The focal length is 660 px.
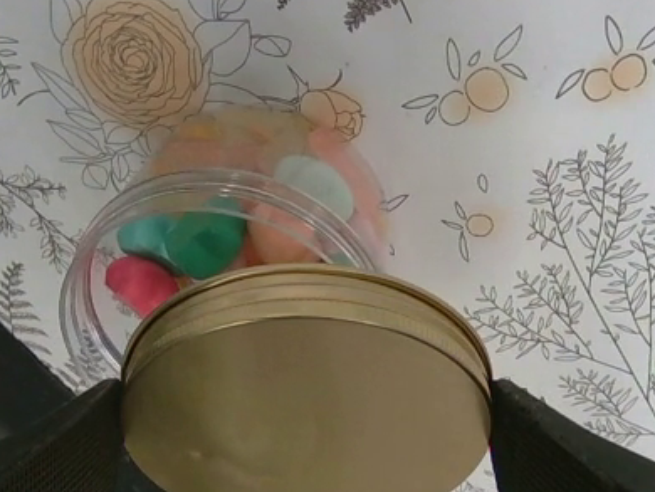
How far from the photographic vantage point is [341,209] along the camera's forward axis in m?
0.16

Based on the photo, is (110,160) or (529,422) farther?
(110,160)

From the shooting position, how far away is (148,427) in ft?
0.46

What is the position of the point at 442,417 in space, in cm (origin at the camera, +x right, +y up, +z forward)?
(2.4, -3.5, 13.4)

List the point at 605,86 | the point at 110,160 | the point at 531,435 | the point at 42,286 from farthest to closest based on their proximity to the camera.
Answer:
the point at 42,286, the point at 110,160, the point at 605,86, the point at 531,435

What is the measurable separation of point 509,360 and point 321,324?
139 millimetres

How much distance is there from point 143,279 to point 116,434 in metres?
0.06

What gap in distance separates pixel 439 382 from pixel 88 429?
6.6cm

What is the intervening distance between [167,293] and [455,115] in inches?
3.79

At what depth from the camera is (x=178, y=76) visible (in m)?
0.19

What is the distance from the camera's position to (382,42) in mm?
182

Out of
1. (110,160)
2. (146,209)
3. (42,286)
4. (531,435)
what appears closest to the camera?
(531,435)

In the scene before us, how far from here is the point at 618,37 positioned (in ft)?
0.58

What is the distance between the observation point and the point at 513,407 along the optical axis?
12.7 cm

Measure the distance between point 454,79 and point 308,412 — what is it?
0.335 ft

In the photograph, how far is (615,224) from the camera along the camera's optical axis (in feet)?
0.67

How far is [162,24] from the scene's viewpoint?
0.18 m

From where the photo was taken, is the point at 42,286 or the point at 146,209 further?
the point at 42,286

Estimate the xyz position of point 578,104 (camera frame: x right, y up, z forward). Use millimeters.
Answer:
(69, 38, 186)

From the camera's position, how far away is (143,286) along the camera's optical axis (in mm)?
186

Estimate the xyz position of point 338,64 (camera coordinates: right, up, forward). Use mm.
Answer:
(3, 49, 186)

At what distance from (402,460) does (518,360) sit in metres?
0.11
